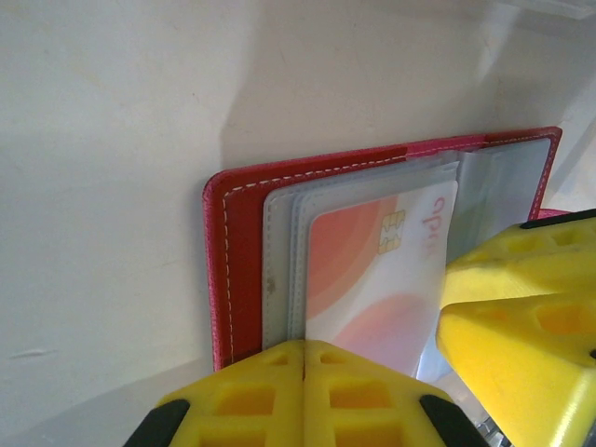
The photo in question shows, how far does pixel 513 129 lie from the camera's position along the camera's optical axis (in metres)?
0.140

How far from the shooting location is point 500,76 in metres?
0.121

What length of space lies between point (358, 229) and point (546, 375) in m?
0.050

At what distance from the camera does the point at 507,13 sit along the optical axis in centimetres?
11.1

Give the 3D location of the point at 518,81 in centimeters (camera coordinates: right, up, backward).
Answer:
(7.9, 5.1, -13.0)

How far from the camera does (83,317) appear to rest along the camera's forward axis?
0.065m

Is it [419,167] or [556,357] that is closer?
[556,357]

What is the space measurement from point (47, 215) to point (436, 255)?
0.101 metres

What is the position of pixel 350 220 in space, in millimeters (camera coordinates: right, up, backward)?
(12, 1, -86)

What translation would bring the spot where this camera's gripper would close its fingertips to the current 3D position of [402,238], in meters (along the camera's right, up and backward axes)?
(0.027, 0.030, -0.007)

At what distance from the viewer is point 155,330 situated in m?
0.076

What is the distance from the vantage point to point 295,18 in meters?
0.070

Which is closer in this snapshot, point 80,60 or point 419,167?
point 80,60

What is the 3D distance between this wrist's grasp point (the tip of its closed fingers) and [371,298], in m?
0.025

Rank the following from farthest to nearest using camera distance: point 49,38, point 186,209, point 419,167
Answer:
point 419,167 > point 186,209 > point 49,38

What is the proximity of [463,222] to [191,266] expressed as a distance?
92mm

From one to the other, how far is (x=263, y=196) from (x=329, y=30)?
0.121 ft

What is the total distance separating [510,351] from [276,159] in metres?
0.069

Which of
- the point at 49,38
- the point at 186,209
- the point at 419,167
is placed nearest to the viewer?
the point at 49,38

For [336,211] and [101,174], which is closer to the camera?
[101,174]

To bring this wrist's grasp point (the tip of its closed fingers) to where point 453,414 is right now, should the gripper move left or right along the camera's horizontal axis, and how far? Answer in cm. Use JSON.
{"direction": "right", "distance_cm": 2.3}

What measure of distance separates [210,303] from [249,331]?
0.011 m

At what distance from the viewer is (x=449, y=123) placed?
11.2 cm

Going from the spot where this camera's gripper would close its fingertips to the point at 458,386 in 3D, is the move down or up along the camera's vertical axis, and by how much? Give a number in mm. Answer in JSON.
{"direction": "down", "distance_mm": 65}

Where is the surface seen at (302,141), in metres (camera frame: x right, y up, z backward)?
(0.001, 0.018, -0.081)

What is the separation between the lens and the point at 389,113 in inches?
3.74

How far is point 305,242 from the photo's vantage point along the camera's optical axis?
8.1cm
